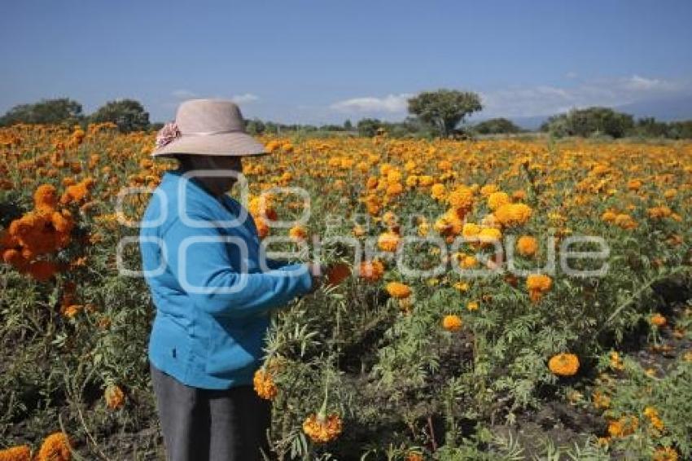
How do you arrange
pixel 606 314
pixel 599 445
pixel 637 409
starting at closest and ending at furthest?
1. pixel 599 445
2. pixel 637 409
3. pixel 606 314

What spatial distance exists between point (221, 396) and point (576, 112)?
35.2 metres

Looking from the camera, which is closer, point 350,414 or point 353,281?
point 350,414

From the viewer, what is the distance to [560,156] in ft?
27.6

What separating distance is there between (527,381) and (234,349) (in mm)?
1775

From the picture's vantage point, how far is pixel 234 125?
6.62 feet

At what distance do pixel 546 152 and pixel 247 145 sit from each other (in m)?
7.66

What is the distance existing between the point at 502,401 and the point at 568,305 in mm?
802

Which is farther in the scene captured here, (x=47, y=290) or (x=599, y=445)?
(x=47, y=290)

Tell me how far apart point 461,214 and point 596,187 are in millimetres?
2350

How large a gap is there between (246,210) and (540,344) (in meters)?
1.88

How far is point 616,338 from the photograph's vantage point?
4.09 meters

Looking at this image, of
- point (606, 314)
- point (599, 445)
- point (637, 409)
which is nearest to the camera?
point (599, 445)

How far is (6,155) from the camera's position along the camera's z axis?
6488mm

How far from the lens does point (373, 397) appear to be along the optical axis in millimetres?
3357

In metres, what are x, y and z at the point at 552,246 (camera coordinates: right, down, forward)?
(1.30, 0.10, 3.69)

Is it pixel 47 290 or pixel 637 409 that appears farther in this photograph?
pixel 47 290

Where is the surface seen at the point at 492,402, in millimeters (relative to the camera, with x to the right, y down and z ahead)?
(821, 967, 3281)

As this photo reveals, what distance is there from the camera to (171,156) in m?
2.04

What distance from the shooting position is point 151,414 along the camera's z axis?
3.32m

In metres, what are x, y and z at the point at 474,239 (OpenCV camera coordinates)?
(0.65, 0.04, 2.97)

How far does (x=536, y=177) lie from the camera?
5.75 meters

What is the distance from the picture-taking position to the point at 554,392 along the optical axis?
362 centimetres
